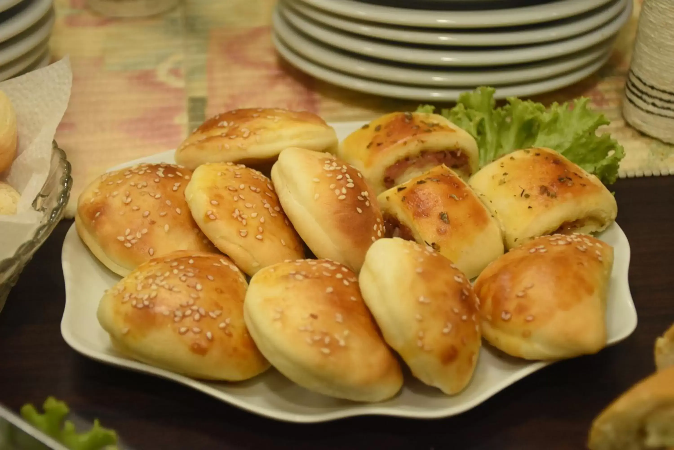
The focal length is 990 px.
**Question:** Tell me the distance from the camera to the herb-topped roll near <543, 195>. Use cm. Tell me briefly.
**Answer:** Looks like 60.3 centimetres.

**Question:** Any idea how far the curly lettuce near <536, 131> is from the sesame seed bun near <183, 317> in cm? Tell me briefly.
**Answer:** Around 29.4 centimetres, point to point.

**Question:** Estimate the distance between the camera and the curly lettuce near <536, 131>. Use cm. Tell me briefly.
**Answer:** Roughly 68.2 centimetres.

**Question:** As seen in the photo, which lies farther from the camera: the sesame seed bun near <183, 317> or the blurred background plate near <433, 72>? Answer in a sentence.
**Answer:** The more distant is the blurred background plate.

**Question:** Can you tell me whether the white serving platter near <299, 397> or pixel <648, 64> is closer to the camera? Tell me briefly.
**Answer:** Going with the white serving platter near <299, 397>.

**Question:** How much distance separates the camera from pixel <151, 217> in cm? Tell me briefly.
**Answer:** Close to 58.3 centimetres.

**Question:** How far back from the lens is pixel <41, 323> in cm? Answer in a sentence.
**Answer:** It's roughly 56.7 centimetres from the lens.

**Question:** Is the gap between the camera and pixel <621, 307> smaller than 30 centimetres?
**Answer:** no

